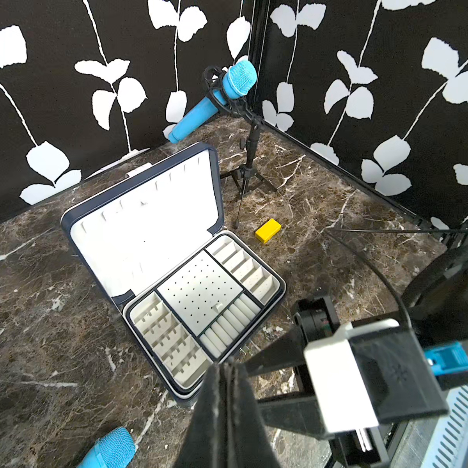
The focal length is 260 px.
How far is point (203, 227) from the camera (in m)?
0.495
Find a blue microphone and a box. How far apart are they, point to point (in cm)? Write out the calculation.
Blue microphone: at (239, 78), depth: about 44.3 cm
Box: at (195, 293), depth: about 43.1 cm
Offset in the image plane: about 34.4 cm
Depth offset = 44.3 - 43.1 = 1.2 cm
Distance = sqrt(offset in the image plane^2 + depth offset^2) = sqrt(34.4^2 + 1.2^2) = 34.4 cm
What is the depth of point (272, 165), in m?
0.743
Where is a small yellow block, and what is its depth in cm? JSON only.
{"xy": [270, 228], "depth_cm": 59.4}
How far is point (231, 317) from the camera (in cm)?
41.1
